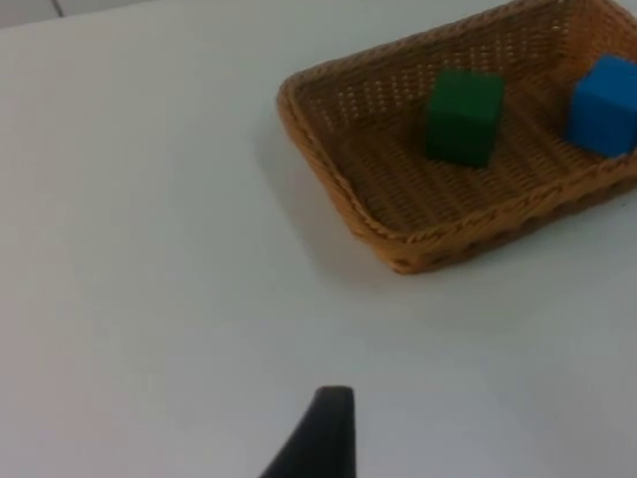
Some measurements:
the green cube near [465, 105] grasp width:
2.0 in
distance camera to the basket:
19.9 in
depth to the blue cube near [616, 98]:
19.8 in
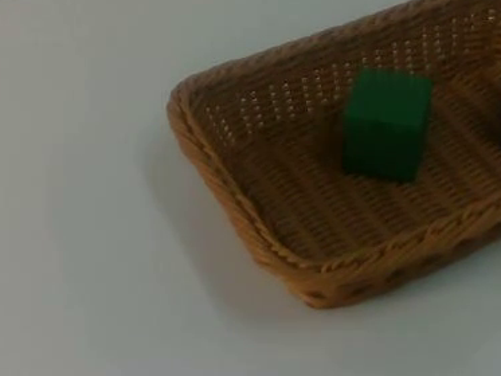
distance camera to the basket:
21.8 in
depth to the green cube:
19.9 in
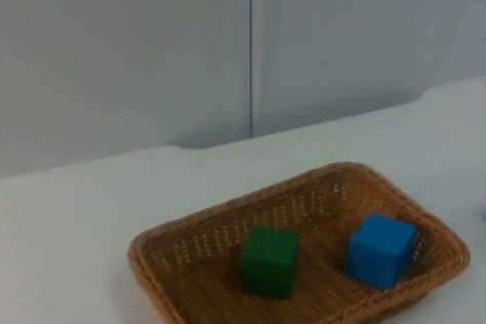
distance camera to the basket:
25.3 in
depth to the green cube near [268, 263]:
23.2 in
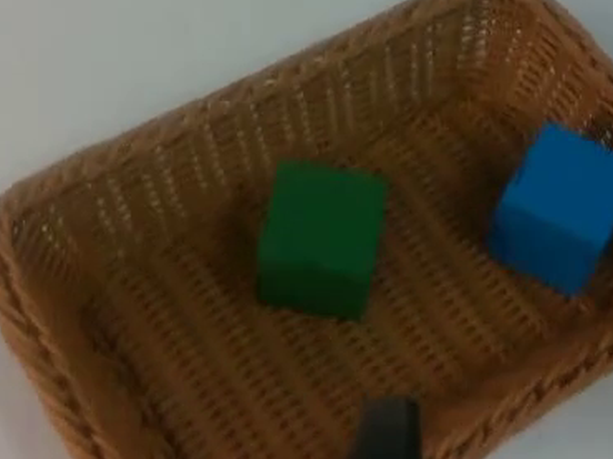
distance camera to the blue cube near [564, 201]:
17.3 in
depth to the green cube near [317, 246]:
16.5 in
